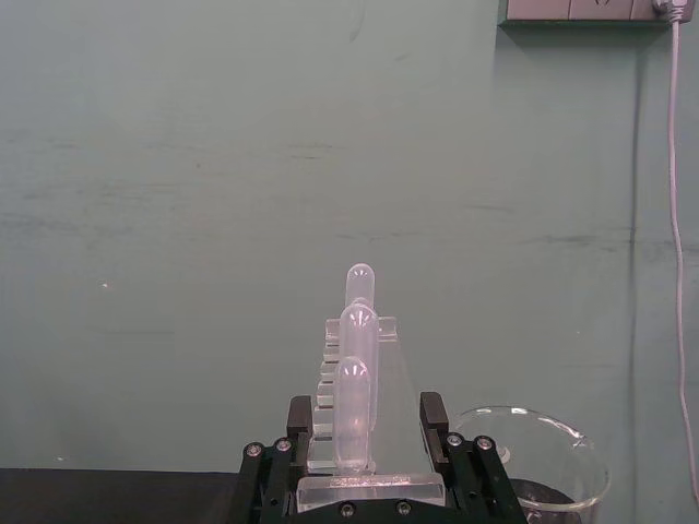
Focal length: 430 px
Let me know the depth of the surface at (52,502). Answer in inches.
I'd say 14.1 in.
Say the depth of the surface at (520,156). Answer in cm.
I'd estimate 65.1 cm.
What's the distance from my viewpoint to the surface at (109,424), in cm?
About 79.9 cm.
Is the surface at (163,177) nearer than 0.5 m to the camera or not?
no
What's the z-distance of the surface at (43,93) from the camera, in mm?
Approximately 642 mm.
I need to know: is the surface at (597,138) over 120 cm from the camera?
no
